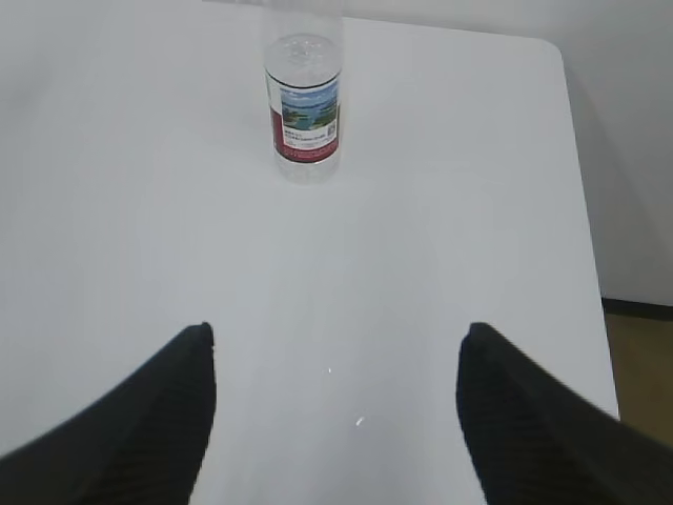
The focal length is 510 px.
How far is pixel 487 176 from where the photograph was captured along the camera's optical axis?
1.696 ft

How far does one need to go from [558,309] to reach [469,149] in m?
0.184

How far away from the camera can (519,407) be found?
88 mm

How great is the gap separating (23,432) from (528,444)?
0.405 meters

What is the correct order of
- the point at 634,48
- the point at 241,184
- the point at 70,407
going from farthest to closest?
the point at 634,48 → the point at 241,184 → the point at 70,407

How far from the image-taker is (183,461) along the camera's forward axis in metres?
0.095

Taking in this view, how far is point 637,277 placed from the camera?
3.535ft

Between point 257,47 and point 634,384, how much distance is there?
1.148 metres

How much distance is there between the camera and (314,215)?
1.593ft

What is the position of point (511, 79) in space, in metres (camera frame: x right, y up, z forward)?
(0.196, 0.175, 0.591)

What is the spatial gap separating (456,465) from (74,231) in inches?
14.72

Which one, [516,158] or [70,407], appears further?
[516,158]

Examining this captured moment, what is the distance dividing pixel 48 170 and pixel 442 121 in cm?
39.7

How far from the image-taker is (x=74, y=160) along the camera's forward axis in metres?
0.506

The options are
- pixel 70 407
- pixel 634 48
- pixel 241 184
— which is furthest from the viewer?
pixel 634 48

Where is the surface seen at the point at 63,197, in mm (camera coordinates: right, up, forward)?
(-256, 33, 483)

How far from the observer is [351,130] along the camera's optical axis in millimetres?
543

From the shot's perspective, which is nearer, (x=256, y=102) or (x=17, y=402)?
(x=17, y=402)

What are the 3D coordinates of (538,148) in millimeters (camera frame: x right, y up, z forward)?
(208, 88, 539)

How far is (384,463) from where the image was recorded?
0.374 metres

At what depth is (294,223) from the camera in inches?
18.89

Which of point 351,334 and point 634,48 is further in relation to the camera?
point 634,48

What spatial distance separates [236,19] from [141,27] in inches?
4.31
